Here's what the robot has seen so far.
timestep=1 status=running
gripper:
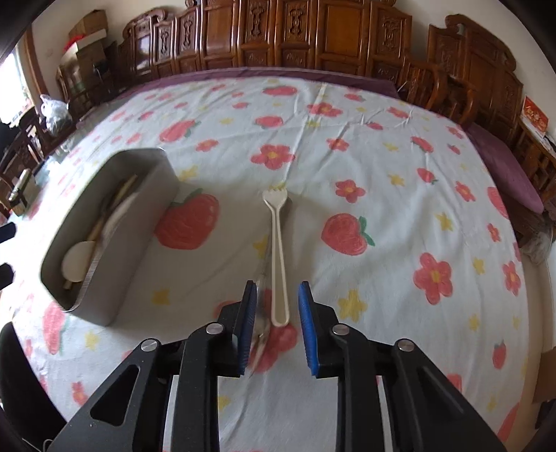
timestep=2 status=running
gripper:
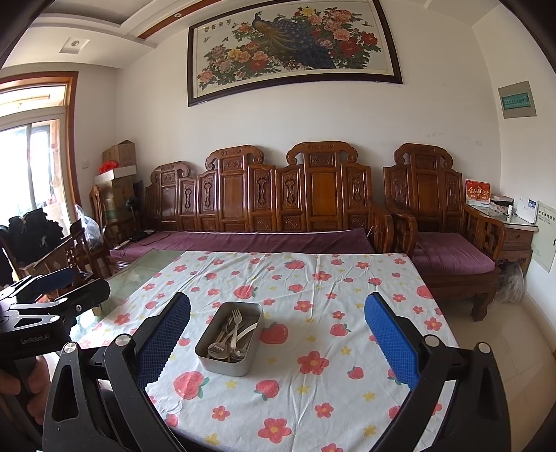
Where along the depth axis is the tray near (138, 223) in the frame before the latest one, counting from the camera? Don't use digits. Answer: seven inches
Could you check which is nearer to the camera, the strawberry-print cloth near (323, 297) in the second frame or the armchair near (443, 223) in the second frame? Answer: the strawberry-print cloth
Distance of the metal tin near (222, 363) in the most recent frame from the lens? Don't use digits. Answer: fourteen inches
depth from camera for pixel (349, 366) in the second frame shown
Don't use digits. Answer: fifteen inches
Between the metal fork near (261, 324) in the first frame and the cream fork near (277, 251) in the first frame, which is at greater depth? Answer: the cream fork
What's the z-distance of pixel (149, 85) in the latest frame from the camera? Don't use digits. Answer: sixty-five inches
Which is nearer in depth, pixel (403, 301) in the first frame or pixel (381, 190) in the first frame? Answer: pixel (403, 301) in the first frame
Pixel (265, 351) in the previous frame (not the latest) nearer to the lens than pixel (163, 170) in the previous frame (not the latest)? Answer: yes
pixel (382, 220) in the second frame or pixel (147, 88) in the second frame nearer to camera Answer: pixel (382, 220) in the second frame
